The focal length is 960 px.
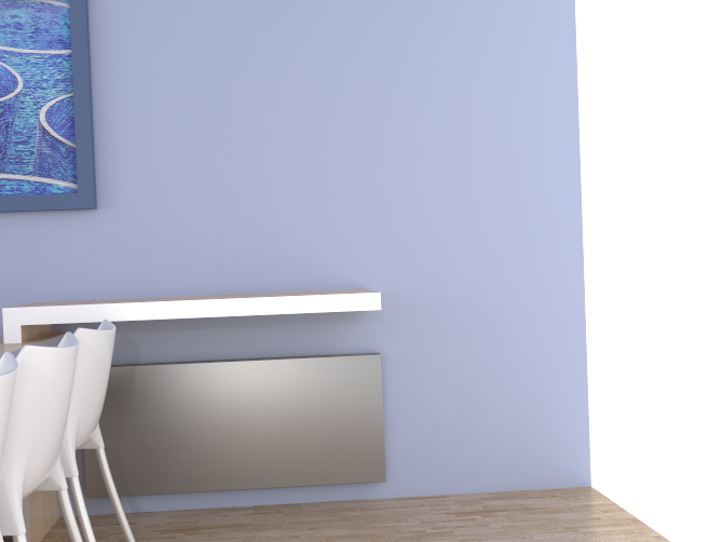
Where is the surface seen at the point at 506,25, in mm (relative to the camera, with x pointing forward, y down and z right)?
(3858, -983, 581)

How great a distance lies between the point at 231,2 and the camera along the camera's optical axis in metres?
3.75

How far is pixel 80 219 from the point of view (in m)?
3.71

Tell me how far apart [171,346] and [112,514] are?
695 millimetres

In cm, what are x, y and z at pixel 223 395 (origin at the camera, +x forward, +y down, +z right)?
(368, 48, -53)

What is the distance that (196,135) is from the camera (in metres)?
3.75

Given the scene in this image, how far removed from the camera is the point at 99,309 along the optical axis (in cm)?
327

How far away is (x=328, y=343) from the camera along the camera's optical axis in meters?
3.80

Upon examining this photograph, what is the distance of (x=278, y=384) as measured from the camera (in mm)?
3702

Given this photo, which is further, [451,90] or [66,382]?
[451,90]

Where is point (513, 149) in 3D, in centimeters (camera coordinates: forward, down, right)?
(387, -49, 61)

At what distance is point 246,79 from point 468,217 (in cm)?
104

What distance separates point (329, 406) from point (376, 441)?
9.0 inches

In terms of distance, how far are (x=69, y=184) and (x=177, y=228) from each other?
0.44 metres

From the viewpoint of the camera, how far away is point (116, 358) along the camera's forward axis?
147 inches

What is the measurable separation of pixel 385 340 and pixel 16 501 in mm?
1900

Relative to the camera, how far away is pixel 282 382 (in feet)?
12.2

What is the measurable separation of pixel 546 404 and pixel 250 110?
1670 millimetres

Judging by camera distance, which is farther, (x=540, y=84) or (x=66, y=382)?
(x=540, y=84)

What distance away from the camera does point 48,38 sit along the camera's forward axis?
3622 mm
